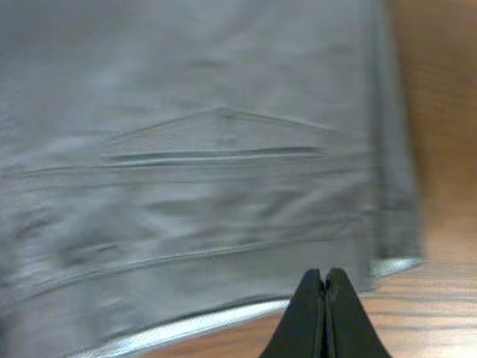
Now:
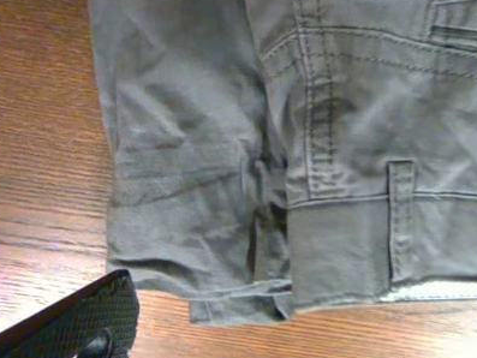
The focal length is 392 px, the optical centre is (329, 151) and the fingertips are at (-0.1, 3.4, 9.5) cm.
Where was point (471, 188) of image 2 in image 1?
[165, 253]
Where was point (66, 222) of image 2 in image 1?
out of view
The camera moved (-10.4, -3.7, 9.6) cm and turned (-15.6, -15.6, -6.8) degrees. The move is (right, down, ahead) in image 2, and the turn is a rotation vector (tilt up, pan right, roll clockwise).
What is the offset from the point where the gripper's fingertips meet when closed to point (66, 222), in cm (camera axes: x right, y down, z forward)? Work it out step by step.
In image 1: out of view, so can't triangulate
Depth by eye ~ 18.7 cm
Right of the camera ~ -12.7 cm
Down from the camera ~ 3.5 cm
From the fingertips = (right, down, depth) - fingertips = (-12.7, 3.5, 18.7) - (-0.1, 3.4, 9.5) = (-12.6, 0.1, 9.2) cm
Would closing now pinch that exact spot? no
